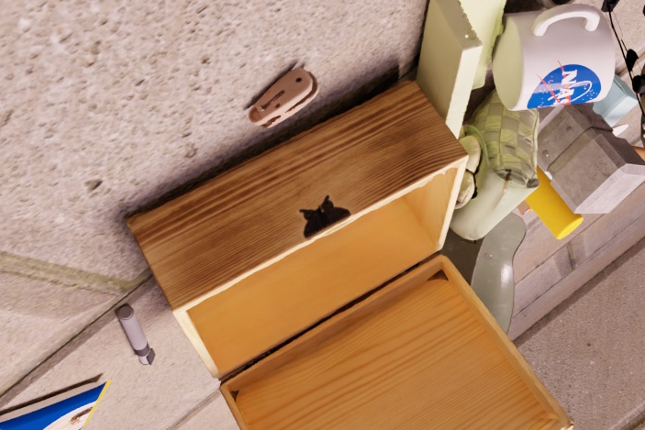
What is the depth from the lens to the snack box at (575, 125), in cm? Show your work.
Edges: (539, 149), (635, 96)
Actual span across the line of sight ≈ 15.4 cm
Span in pixels = √((635 − 539)² + (149 − 96)²) = 110 px
Focal length ≈ 840 px
Distance from the camera = focal length × actual span / span in pixels = 840 × 15.4 / 110 = 117.6 cm
